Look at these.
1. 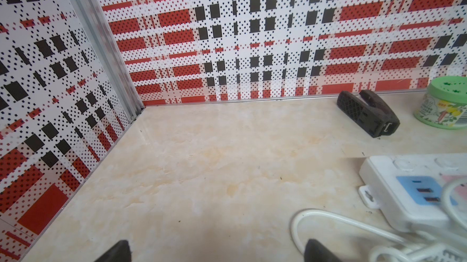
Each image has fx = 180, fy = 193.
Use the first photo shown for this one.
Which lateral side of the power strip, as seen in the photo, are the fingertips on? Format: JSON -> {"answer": "left"}
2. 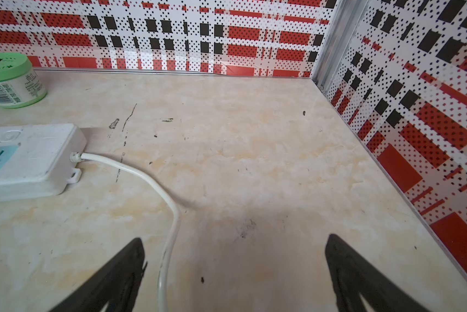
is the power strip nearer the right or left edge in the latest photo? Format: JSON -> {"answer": "left"}
